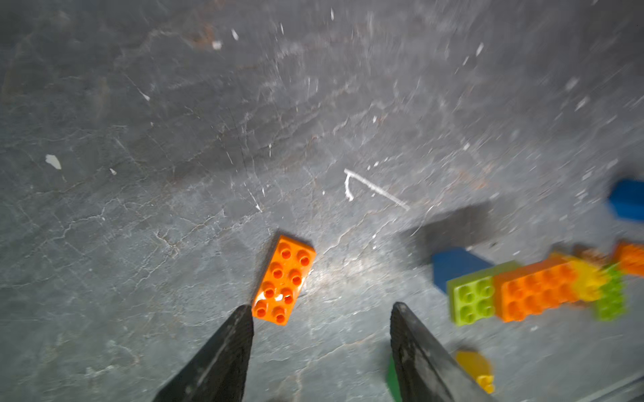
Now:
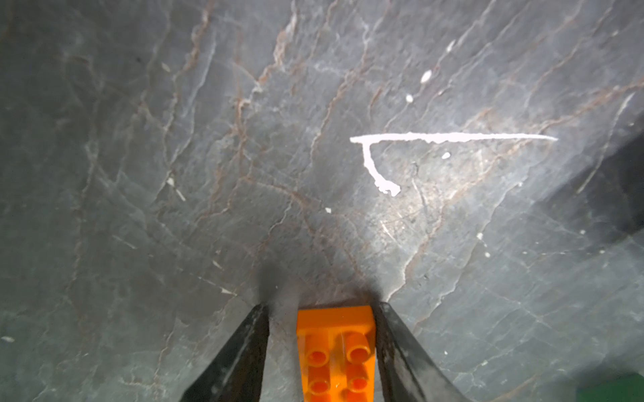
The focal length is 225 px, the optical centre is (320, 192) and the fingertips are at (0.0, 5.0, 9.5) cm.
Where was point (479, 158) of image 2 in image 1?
[382, 203]
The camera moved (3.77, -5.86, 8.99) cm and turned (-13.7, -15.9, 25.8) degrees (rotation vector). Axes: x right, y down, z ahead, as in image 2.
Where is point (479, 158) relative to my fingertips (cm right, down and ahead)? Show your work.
Match in image 1: (382, 203)
Lens distortion: small, but non-square pixels can throw off triangulation
Depth by eye ~ 7.5 cm
Right of the camera = (x - centre x) * depth / focal length = (479 - 320) * 7.5 / 225 = 5.3 cm
Down from the camera = (y - centre y) * depth / focal length = (158 - 192) * 7.5 / 225 = -1.1 cm
From the fingertips = (right, down, depth) - fingertips = (5.3, -1.1, 7.5) - (0.0, 5.0, 9.5) = (5.3, -6.1, -2.0) cm
Between the fingers? no
